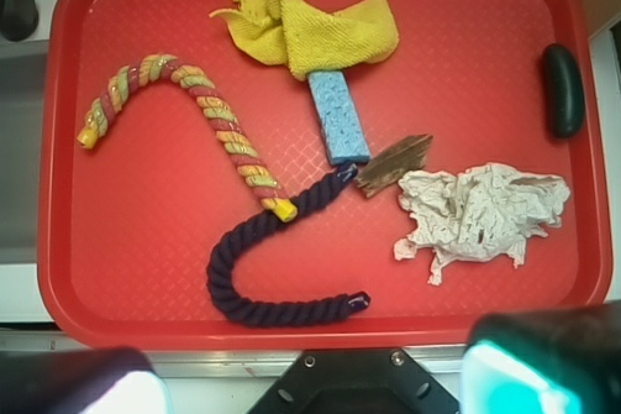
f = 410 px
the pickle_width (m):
0.026
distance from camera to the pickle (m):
0.284
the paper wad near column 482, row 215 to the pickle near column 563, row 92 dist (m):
0.117
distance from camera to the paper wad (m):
0.261
